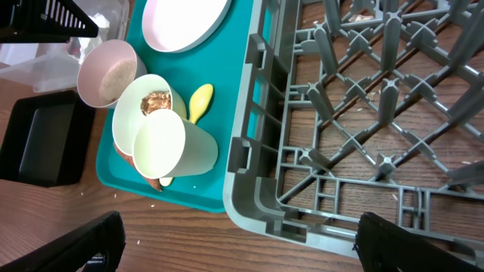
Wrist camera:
Width of the cup at (175, 149) please. Answer in a sentence. From the image, the width of the cup at (175, 149) is estimated at 0.068 metres.
